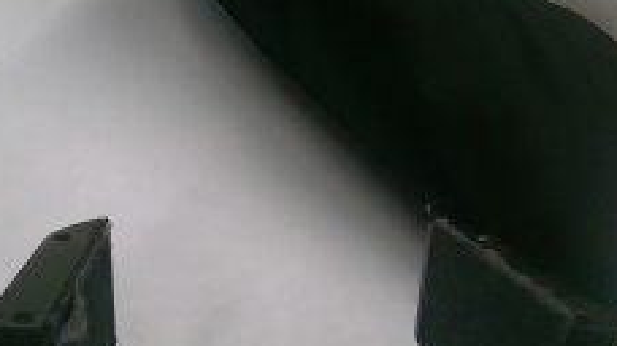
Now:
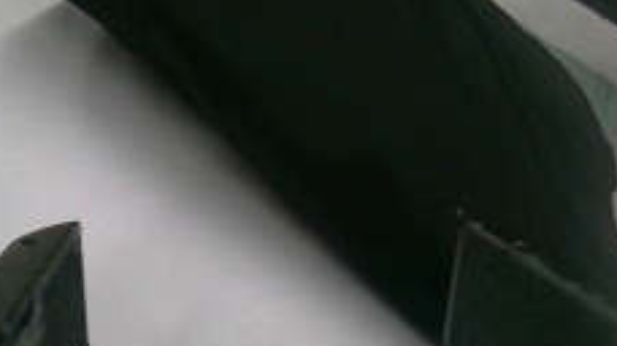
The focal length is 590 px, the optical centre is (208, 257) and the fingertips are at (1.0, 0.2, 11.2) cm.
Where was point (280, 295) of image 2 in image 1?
[302, 282]
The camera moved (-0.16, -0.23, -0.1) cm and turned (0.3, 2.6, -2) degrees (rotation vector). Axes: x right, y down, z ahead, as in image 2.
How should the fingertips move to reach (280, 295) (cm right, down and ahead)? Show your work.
In image 1: (302, 282)
Lens distortion: small
Corrected for the turn = (302, 282) rotated by (-0.3, -2.6, 2) degrees = (274, 288)
Shift in y = 288 - 295 = -7 px, too small to triangulate
Depth by eye ≈ 19.6 cm
Right of the camera = (x - centre x) × depth / focal length = (280 - 208) × 19.6 / 590 = 2.4 cm
Down from the camera = (y - centre y) × depth / focal length = (295 - 257) × 19.6 / 590 = 1.3 cm
Offset = (right, down, depth) - fingertips = (2.4, 1.3, 19.6) - (1.0, 0.2, 11.2) = (1.4, 1.1, 8.4) cm
Between the fingers? no
